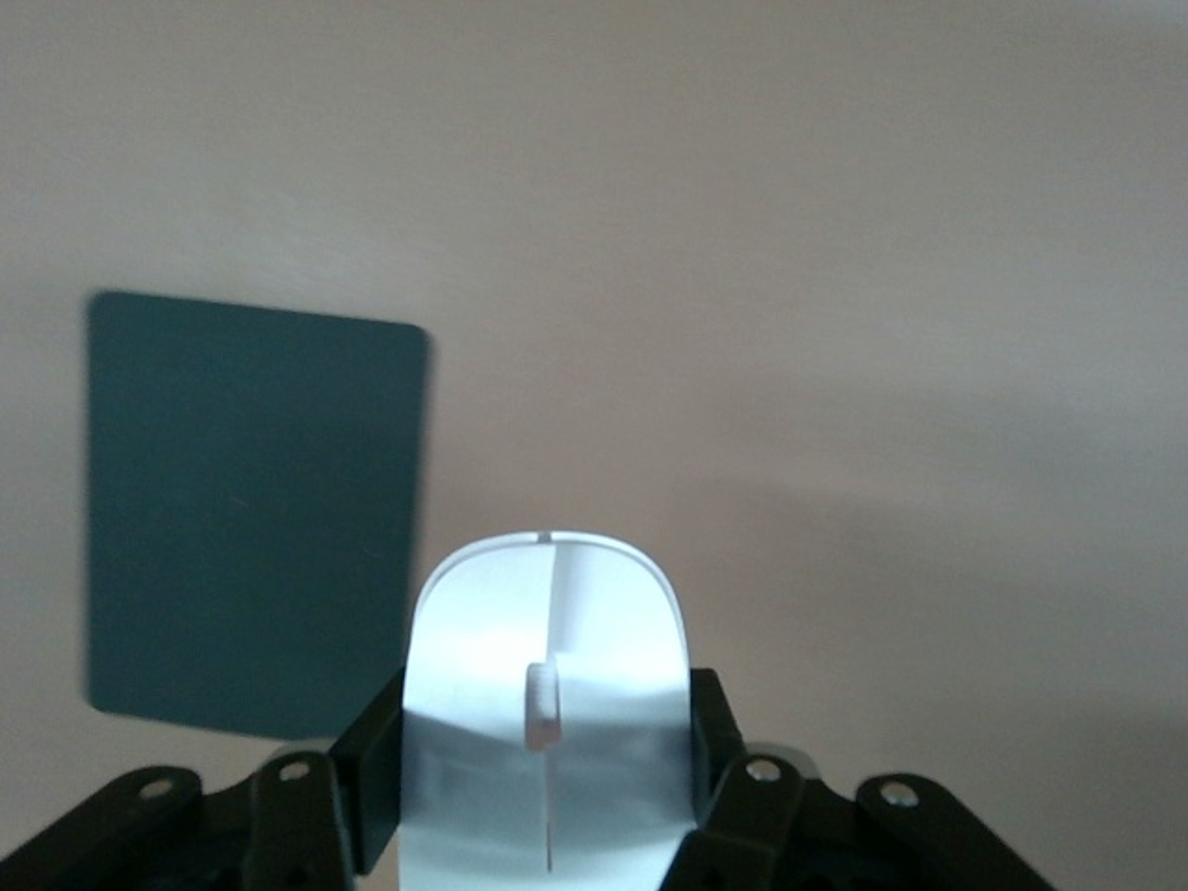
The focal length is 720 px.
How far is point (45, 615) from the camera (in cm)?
35.0
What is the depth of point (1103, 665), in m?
0.319
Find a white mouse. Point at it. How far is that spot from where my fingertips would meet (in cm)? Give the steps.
Where the fingertips would meet: at (554, 725), depth ≈ 16.4 cm
White mouse: at (550, 669), depth ≈ 14.4 cm
Forward = object depth - fingertip depth = 14.4 - 16.4 = -2.0 cm
Right of the fingertips ≈ 0.0 cm
Down from the fingertips ≈ -1.9 cm
Straight-line distance = sqrt(forward^2 + right^2 + down^2) = sqrt((-2.0)^2 + 0.0^2 + (-1.9)^2) = 2.8 cm
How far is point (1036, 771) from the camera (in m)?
0.328
